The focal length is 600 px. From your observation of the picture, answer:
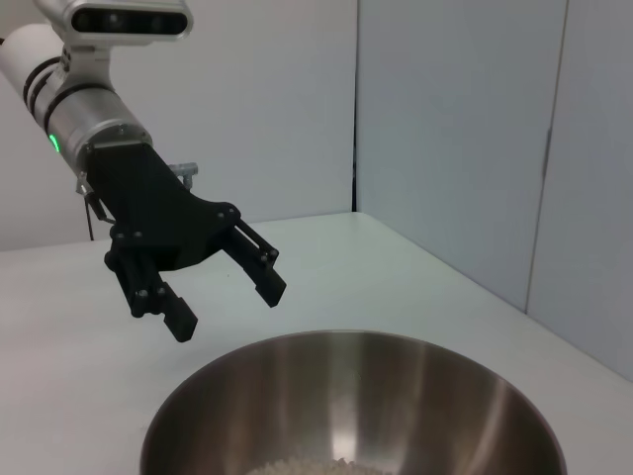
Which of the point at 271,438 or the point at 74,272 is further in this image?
the point at 74,272

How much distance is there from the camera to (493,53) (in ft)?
2.085

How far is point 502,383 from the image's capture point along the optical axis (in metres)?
0.371

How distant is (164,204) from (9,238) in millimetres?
524

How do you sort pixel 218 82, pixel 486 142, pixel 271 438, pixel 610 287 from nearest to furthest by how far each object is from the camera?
pixel 271 438
pixel 610 287
pixel 486 142
pixel 218 82

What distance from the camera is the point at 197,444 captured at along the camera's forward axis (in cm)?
37.3

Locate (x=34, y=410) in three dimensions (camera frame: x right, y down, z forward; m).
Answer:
(-0.231, 0.137, 0.484)

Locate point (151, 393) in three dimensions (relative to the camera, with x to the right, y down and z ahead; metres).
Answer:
(-0.143, 0.129, 0.504)

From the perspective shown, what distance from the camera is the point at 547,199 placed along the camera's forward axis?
0.596m

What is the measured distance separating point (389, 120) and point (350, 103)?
0.096 metres

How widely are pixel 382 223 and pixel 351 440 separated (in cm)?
51.3

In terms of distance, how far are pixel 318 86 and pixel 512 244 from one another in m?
0.389

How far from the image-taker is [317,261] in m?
0.765

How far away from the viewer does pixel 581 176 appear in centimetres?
55.5

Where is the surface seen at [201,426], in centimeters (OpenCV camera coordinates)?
(-7.7, 11.8, 38.0)

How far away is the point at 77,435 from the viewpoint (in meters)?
0.456

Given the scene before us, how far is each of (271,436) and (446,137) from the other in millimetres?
445

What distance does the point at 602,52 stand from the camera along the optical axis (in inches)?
20.23

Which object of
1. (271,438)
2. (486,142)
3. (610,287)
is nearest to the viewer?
(271,438)

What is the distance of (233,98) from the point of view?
0.839m

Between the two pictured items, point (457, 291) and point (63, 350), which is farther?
point (457, 291)

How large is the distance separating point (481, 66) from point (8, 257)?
620 mm

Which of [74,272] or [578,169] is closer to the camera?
[578,169]
